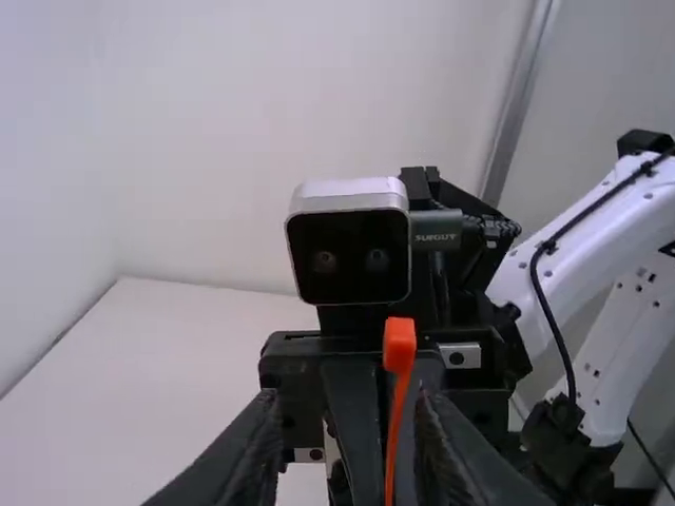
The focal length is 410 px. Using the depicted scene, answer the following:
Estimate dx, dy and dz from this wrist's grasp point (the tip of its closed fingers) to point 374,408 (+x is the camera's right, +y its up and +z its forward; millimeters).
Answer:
(9, -17, 43)

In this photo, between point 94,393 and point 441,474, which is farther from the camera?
point 94,393

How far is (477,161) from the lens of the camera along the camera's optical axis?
0.88 metres

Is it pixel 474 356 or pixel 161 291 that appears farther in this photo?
pixel 161 291

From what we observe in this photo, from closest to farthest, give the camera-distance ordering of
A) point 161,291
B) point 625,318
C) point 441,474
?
1. point 441,474
2. point 625,318
3. point 161,291

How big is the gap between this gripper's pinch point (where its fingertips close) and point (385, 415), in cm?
5.3

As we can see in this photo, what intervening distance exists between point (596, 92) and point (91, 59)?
95.8cm

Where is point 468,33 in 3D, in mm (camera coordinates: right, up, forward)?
(233, 427, 779)

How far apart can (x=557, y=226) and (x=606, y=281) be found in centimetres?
5.6

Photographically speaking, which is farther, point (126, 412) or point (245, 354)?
point (245, 354)

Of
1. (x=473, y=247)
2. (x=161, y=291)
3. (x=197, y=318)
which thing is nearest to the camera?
(x=473, y=247)

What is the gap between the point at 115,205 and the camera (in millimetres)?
873

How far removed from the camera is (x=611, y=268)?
1.016 feet

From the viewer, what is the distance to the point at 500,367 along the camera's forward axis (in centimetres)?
17.3

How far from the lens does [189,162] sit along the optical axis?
846 mm

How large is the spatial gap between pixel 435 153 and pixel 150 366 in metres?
0.68

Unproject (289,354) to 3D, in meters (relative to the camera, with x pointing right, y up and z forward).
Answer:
(-0.023, -0.039, 0.164)

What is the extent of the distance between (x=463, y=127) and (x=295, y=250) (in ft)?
2.60

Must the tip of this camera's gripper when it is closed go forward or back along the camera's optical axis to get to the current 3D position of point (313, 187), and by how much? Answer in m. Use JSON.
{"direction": "forward", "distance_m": 0.056}

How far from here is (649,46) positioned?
77.2 cm

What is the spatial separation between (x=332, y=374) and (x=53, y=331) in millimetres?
751

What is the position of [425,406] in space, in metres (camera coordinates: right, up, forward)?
(0.016, -0.030, 0.083)

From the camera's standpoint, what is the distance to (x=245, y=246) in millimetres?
930

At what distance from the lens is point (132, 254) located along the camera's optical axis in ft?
3.03

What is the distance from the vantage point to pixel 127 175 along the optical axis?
84.8 cm

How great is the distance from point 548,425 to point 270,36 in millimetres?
763

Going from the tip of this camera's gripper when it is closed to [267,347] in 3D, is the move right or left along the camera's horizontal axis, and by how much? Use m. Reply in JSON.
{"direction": "left", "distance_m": 0.034}
